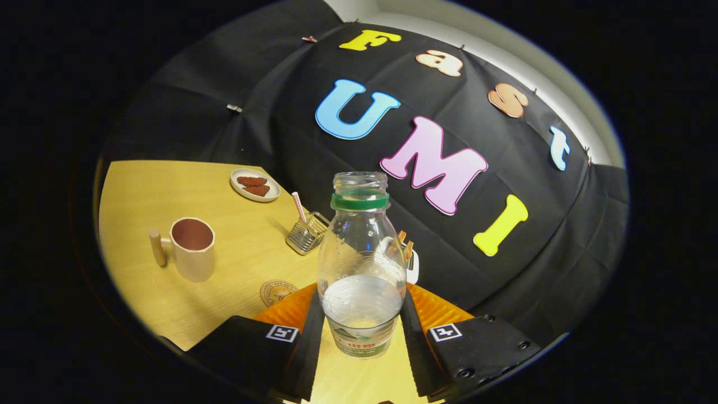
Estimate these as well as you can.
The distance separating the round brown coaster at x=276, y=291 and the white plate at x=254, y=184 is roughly 50cm.
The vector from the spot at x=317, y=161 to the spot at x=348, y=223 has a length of 70cm.
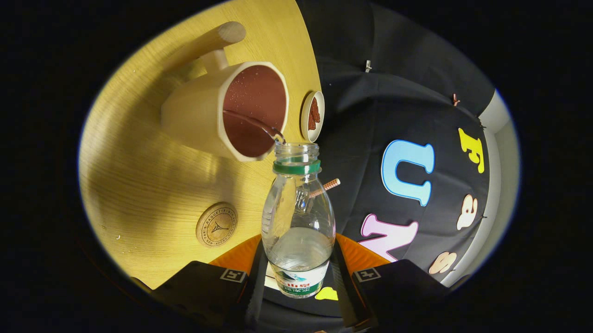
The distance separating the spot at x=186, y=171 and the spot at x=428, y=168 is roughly 86cm.
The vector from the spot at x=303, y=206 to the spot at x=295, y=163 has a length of 3cm.
